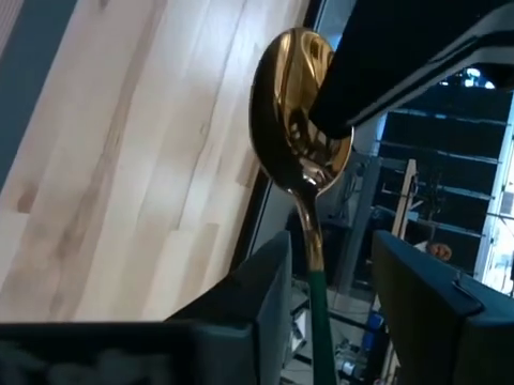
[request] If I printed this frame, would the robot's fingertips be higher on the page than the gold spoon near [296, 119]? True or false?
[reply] False
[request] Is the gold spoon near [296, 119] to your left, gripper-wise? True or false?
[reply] True
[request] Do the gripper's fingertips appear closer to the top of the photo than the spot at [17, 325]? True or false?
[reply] True
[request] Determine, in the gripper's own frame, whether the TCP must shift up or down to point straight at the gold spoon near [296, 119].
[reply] Up
